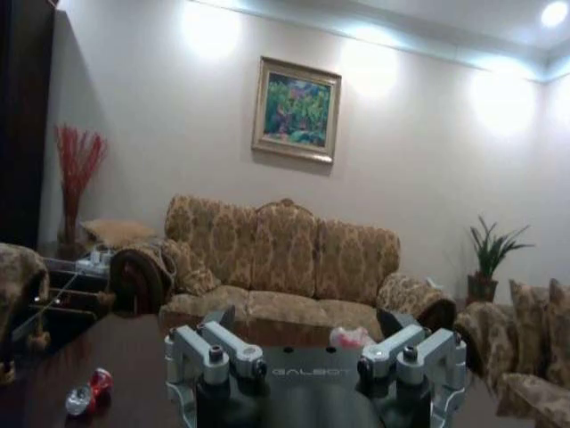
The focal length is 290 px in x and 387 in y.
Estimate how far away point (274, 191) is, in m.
2.799
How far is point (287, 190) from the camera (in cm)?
281.3
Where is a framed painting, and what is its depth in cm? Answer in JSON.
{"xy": [297, 95], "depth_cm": 278.9}
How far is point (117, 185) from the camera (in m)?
2.637
